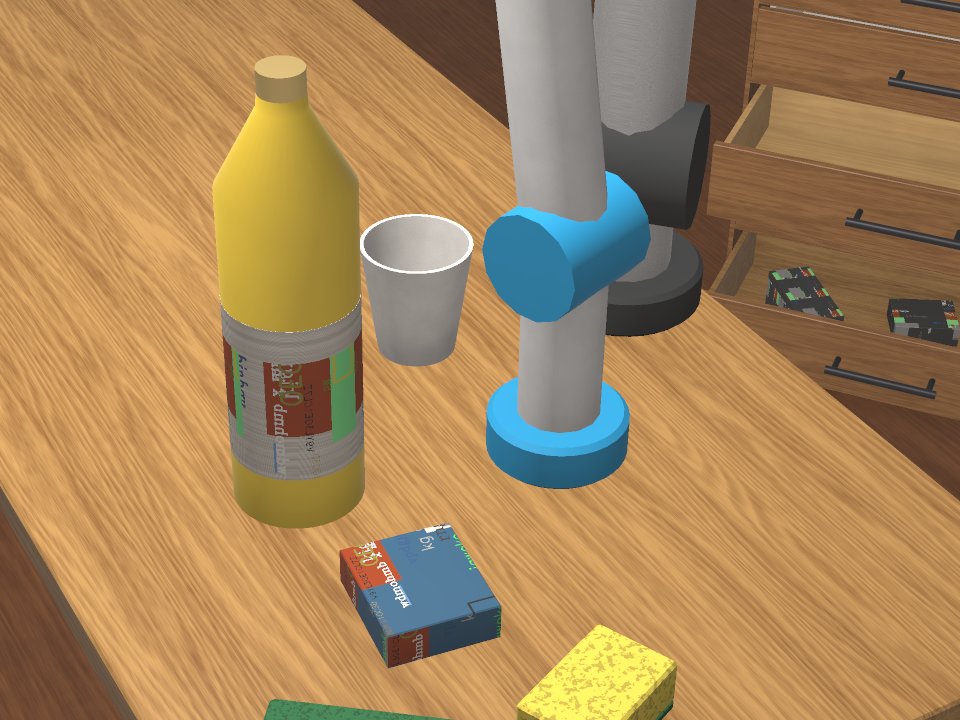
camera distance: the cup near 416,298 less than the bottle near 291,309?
No.

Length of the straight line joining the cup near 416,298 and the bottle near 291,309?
Around 218 millimeters.

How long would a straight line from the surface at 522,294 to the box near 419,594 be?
Around 203 millimeters.

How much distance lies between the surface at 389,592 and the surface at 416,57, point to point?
Around 785 millimeters.

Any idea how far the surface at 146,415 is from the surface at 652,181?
Around 396 millimeters.

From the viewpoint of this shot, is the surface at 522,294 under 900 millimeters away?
No.

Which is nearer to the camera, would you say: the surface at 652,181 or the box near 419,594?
The box near 419,594.

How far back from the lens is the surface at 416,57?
Around 1827 millimeters.

